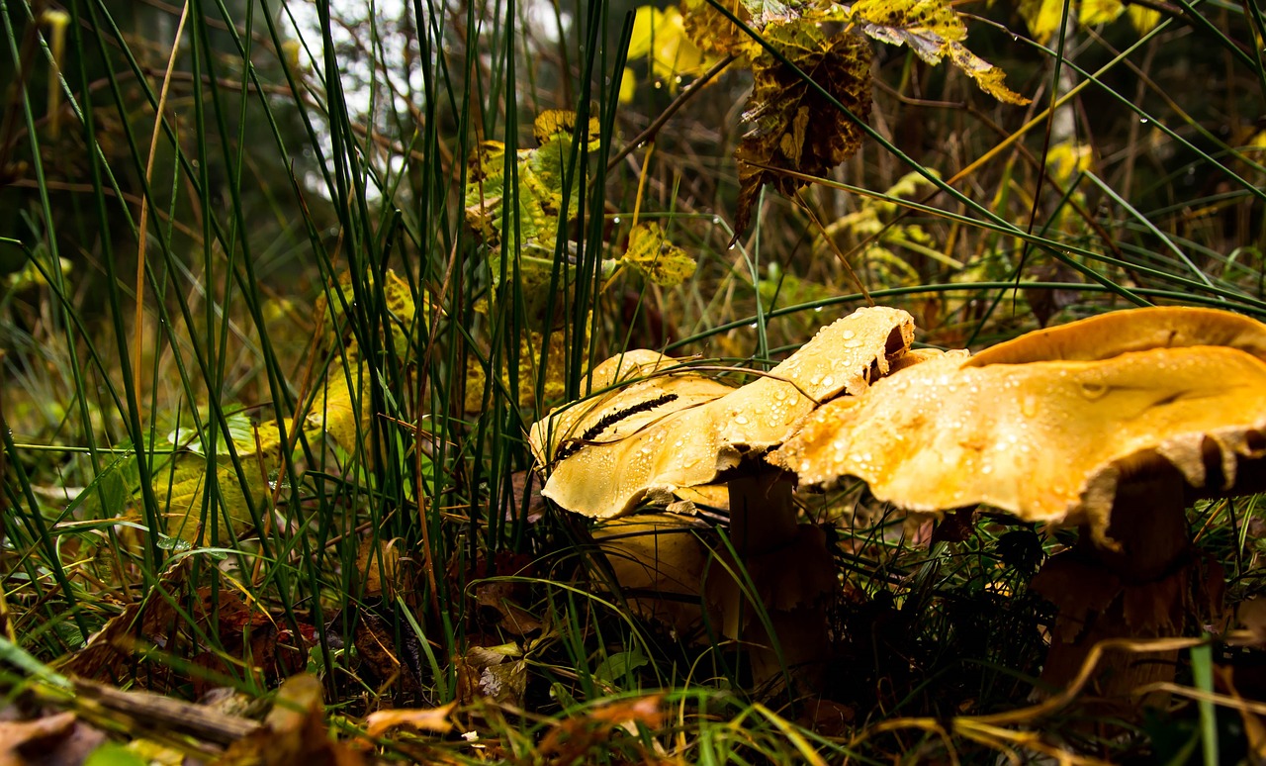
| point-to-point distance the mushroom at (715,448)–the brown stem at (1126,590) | 0.108 meters |
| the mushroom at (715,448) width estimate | 0.109 meters |
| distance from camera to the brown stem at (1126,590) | 0.235 meters |
